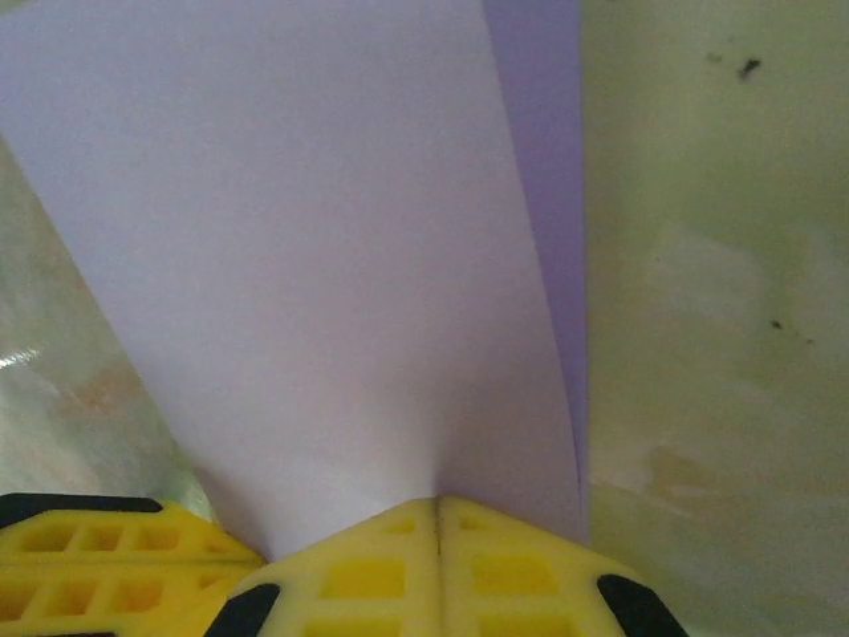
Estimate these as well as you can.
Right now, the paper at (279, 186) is 6.7 centimeters from the gripper tips.
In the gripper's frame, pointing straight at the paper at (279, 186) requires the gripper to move up.
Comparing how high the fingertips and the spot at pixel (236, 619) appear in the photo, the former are higher.
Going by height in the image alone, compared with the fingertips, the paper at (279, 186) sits higher.
